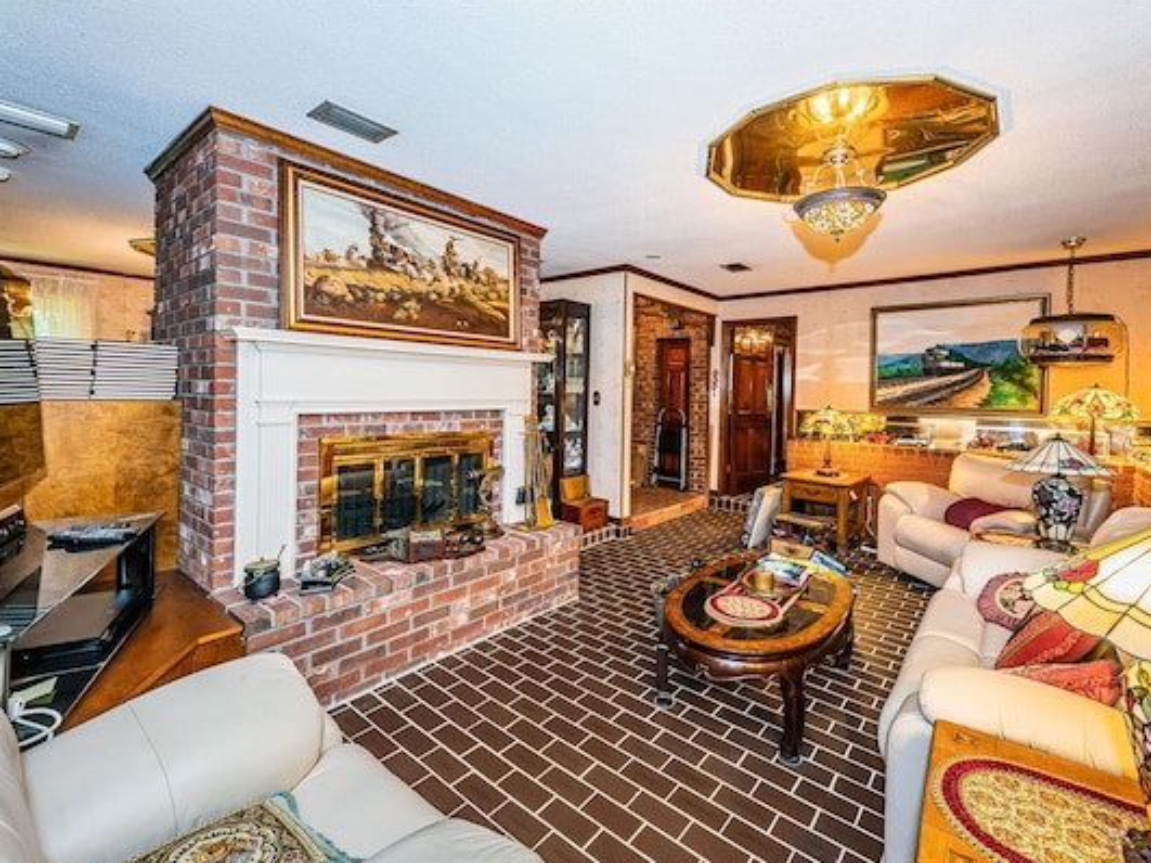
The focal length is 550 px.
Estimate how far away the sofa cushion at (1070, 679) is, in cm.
155.4
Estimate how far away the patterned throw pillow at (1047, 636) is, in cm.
180.6
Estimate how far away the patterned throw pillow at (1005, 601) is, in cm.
242.2
